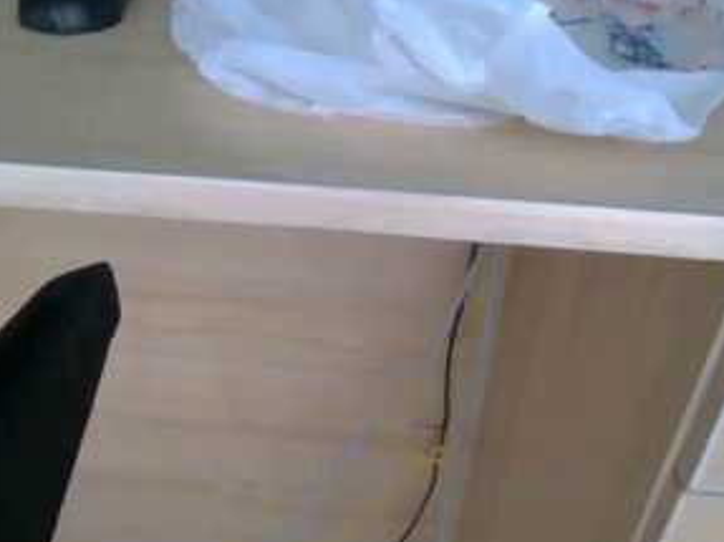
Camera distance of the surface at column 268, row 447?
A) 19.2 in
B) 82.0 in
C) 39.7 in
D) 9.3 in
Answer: C
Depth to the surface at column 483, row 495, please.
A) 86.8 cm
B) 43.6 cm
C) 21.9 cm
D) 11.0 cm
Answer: A
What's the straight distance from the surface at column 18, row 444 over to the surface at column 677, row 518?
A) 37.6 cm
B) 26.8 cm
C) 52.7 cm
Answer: A
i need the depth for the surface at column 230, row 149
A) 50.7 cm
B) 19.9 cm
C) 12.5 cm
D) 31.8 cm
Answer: D
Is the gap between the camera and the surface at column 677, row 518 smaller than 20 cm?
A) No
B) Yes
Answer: A
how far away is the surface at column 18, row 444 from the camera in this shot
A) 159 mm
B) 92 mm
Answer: B
